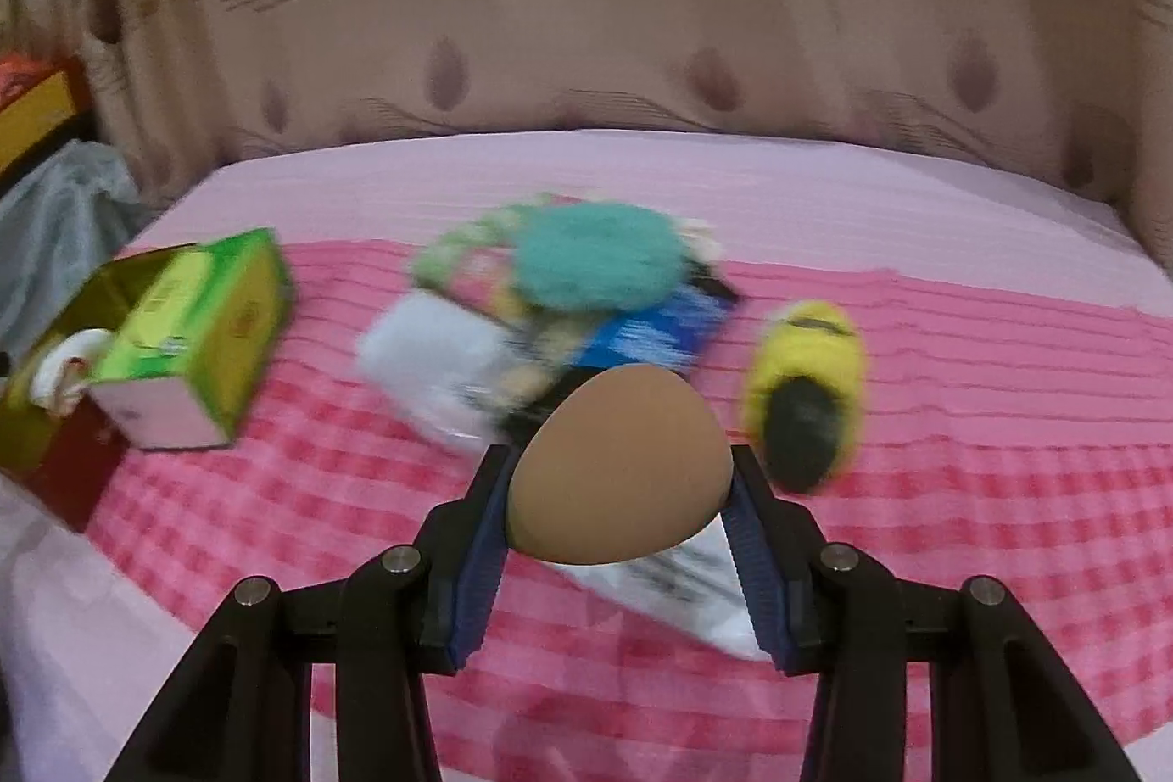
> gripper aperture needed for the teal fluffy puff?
approx. 0.079 m
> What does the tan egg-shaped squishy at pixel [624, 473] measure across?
approx. 0.044 m
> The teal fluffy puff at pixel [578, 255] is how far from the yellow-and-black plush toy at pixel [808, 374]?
approx. 0.112 m
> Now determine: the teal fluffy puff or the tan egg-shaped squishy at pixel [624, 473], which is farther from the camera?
the teal fluffy puff
